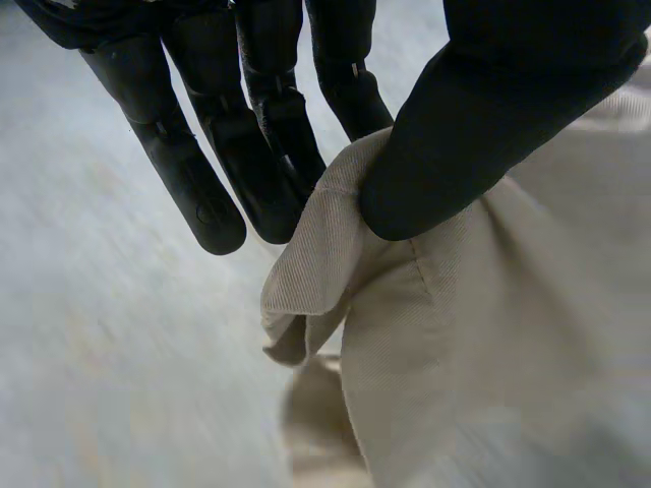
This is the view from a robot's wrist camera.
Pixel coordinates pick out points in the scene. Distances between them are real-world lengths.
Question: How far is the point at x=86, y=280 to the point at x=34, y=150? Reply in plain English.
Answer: The Euclidean distance from the point at x=86, y=280 to the point at x=34, y=150 measures 35.8 cm.

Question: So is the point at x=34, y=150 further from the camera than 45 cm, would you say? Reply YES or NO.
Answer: YES

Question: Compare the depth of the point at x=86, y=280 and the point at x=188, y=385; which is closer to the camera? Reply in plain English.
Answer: Between the point at x=86, y=280 and the point at x=188, y=385, the one that comes first in depth is the point at x=188, y=385.

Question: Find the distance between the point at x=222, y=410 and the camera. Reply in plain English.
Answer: The distance between the camera and the point at x=222, y=410 comes out to 51.0 cm.

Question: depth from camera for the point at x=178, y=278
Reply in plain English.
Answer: Measured from the camera, the point at x=178, y=278 is 61.6 cm away.

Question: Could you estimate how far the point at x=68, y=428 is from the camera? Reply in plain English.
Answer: The estimated depth of the point at x=68, y=428 from the camera is 50.0 cm.

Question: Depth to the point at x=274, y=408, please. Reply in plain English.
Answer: The image puts the point at x=274, y=408 at a depth of 51.1 cm.

